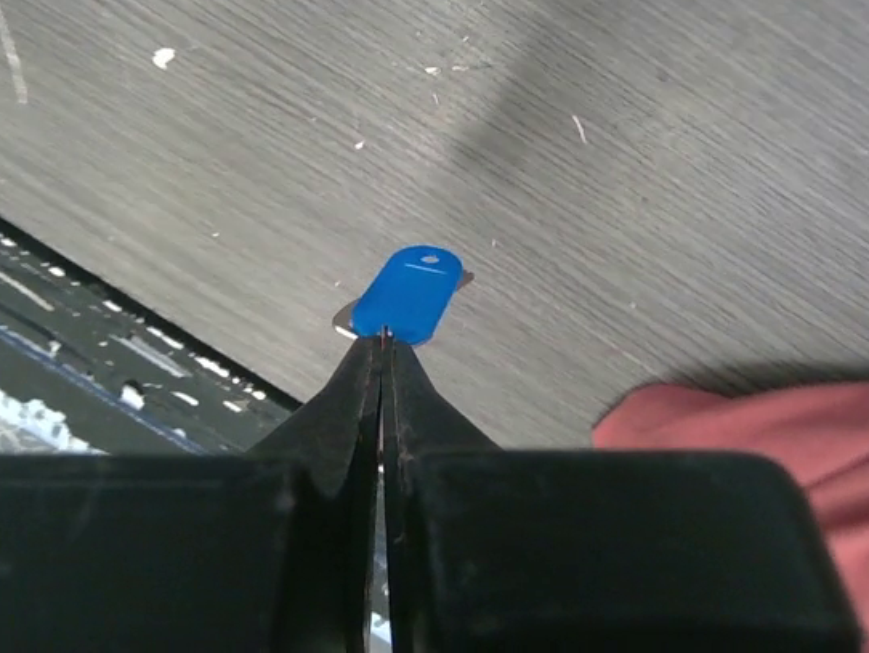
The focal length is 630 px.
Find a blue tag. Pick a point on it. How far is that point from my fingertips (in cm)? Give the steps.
Where the fingertips would meet: at (381, 350), depth ~ 14.9 cm
Blue tag: at (408, 296), depth ~ 16.3 cm
Forward = object depth - fingertip depth = 16.3 - 14.9 = 1.4 cm
Right of the fingertips ~ 0.7 cm
Down from the fingertips ~ -1.2 cm
Total distance = sqrt(forward**2 + right**2 + down**2) = sqrt(1.4**2 + 0.7**2 + (-1.2)**2) = 2.0 cm
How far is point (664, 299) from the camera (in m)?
0.229
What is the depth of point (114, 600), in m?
0.030
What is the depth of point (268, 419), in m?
0.312
